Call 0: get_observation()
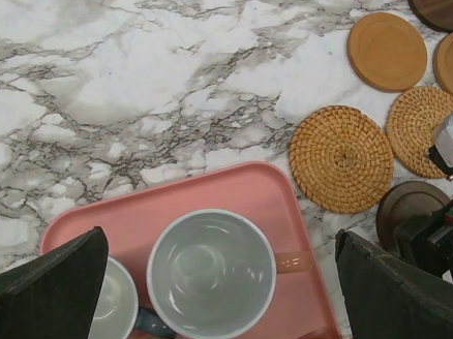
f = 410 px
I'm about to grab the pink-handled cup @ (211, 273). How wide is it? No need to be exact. about 8 cm
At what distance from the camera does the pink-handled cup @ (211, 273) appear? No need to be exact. about 31 cm
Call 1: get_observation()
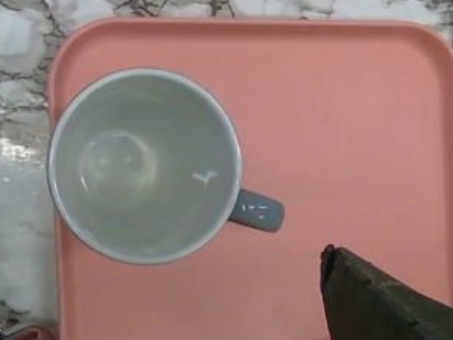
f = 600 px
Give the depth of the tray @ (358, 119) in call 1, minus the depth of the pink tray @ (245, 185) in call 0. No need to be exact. -5 cm
